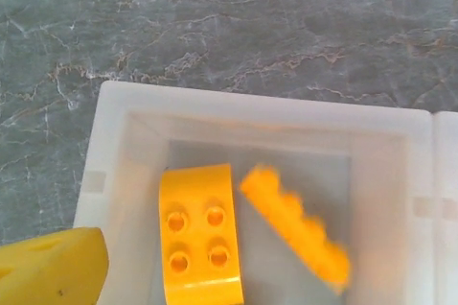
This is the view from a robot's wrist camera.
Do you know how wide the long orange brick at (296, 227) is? 1.8 cm.
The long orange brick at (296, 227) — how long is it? 7.1 cm.
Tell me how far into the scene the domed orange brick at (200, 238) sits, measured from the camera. 15.6 cm.
